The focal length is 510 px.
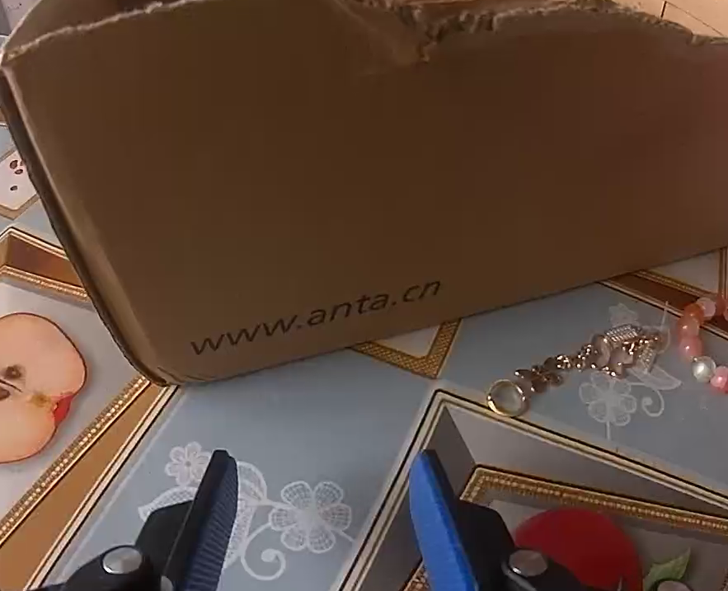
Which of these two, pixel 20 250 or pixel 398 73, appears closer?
pixel 398 73

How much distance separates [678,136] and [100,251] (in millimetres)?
167

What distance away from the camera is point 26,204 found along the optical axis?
8.30 inches

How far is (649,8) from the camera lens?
22.9cm

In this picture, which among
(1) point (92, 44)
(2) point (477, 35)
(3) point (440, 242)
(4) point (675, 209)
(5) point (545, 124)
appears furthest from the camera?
(4) point (675, 209)

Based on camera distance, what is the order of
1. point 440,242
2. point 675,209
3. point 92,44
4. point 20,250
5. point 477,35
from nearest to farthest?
point 92,44
point 477,35
point 440,242
point 675,209
point 20,250

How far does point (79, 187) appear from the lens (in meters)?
0.087

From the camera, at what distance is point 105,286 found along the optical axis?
11.0 centimetres

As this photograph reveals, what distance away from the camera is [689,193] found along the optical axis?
0.162m

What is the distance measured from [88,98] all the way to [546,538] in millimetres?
150

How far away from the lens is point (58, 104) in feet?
0.239

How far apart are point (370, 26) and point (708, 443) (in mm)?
167

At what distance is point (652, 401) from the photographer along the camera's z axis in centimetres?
15.5

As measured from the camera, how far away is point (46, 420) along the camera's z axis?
0.138 m

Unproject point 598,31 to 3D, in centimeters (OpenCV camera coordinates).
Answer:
(5.5, -6.2, 9.7)

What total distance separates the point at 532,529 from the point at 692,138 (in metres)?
0.133

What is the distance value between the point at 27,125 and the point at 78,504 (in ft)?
0.351

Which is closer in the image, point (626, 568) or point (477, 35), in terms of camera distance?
point (477, 35)

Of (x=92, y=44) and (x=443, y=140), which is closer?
(x=92, y=44)

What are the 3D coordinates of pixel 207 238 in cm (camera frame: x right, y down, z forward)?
(-3.4, -1.3, 10.8)

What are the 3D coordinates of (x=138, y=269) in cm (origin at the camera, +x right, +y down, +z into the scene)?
(-5.1, -0.7, 10.8)

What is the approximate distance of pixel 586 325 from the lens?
6.91 inches

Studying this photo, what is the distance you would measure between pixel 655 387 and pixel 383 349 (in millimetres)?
100
